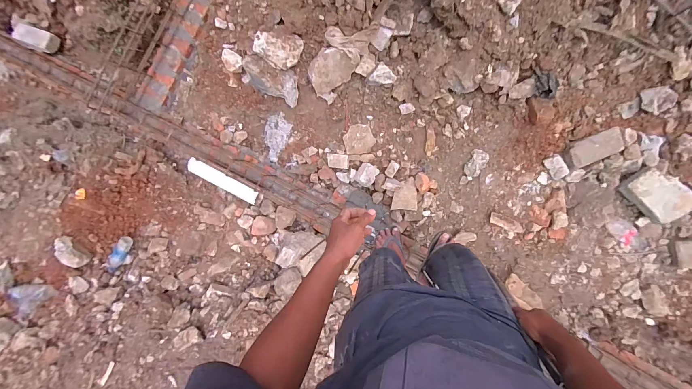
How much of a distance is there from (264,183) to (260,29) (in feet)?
2.21

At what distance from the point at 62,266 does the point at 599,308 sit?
2317 millimetres

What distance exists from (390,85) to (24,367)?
1.95 m

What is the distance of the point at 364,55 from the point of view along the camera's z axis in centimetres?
123.4

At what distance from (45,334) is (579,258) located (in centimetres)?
224.1

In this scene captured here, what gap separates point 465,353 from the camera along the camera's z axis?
375 millimetres

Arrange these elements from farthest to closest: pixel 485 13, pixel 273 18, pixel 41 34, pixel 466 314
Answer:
pixel 41 34, pixel 273 18, pixel 485 13, pixel 466 314

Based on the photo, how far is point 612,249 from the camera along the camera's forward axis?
48.69 inches

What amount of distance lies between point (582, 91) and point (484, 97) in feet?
1.16

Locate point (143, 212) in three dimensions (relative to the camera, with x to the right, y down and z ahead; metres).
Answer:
(-0.946, 0.084, 1.423)

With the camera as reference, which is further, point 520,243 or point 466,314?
point 520,243

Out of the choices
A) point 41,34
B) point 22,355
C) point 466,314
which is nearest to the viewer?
point 466,314

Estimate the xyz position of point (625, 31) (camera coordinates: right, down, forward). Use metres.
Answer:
(0.969, -0.564, 1.055)

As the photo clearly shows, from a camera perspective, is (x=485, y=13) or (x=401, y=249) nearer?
(x=485, y=13)

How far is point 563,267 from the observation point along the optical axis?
1271 millimetres

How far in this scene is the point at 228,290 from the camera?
1382 mm

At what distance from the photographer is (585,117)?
1187mm

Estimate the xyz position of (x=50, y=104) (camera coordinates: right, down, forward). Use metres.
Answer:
(-1.462, -0.444, 1.509)

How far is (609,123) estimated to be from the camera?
1.18 metres

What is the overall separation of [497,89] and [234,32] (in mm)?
1086

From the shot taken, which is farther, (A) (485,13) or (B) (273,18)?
(B) (273,18)

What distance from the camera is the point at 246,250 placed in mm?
1465

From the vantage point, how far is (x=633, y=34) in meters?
1.05
